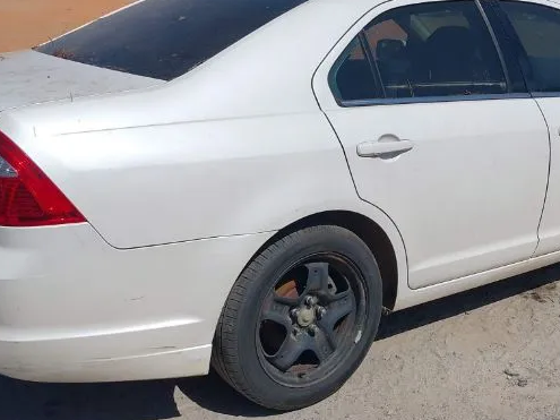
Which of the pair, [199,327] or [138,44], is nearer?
[199,327]

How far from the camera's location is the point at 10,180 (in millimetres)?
2811

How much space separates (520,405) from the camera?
353 cm

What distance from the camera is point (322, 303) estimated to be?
3.48 m

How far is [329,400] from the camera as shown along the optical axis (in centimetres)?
360

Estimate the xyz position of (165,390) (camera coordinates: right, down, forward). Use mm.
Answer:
(-484, 765, 3679)

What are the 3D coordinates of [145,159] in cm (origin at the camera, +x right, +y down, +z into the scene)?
(-45, -17, 290)

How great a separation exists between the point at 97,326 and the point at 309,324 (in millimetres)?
905

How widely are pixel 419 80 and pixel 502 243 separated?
89cm

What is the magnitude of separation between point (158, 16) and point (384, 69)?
1.12m

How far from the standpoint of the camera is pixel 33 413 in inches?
137

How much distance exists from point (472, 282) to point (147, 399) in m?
1.56

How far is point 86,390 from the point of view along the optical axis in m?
3.67

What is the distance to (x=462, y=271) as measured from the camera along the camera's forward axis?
3.88 metres

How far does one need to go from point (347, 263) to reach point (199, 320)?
68cm

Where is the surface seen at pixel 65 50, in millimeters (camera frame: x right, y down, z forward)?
(-986, -734, 3963)

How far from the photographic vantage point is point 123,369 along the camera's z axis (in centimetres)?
305

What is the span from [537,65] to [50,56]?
232cm

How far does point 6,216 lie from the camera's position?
284 cm

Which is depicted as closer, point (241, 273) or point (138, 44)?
point (241, 273)
